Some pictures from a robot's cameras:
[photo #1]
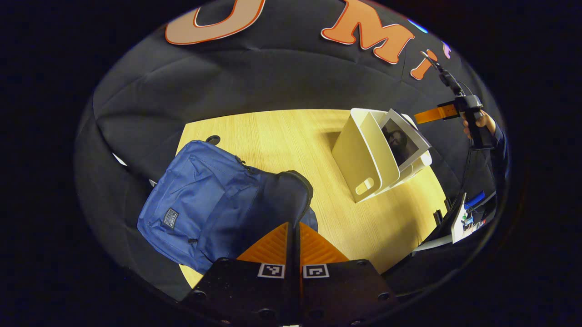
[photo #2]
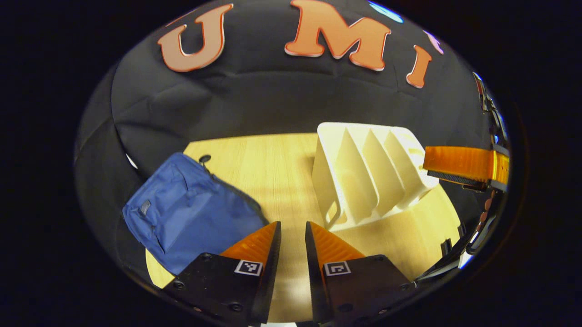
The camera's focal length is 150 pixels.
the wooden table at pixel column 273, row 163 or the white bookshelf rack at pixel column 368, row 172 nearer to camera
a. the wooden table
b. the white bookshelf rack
b. the white bookshelf rack
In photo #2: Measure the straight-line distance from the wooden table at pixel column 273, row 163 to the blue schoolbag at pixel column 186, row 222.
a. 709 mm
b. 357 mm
b. 357 mm
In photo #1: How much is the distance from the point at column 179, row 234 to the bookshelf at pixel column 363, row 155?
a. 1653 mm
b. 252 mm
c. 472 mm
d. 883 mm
c. 472 mm
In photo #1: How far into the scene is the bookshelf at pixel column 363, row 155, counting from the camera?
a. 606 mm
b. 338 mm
b. 338 mm
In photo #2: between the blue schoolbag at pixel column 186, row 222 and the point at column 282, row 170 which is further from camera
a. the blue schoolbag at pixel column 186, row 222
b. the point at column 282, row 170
b. the point at column 282, row 170
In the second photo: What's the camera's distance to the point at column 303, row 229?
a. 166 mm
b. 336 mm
b. 336 mm
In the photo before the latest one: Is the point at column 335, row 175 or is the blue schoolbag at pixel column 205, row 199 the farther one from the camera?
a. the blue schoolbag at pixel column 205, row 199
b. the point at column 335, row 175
b. the point at column 335, row 175
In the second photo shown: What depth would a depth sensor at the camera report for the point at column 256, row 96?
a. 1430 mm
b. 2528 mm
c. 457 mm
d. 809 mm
c. 457 mm
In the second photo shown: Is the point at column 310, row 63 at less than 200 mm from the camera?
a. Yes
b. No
b. No
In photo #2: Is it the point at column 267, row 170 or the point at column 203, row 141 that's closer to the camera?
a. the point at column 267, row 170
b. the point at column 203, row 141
a. the point at column 267, row 170
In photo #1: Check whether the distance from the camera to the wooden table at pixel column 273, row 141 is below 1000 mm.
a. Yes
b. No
a. Yes
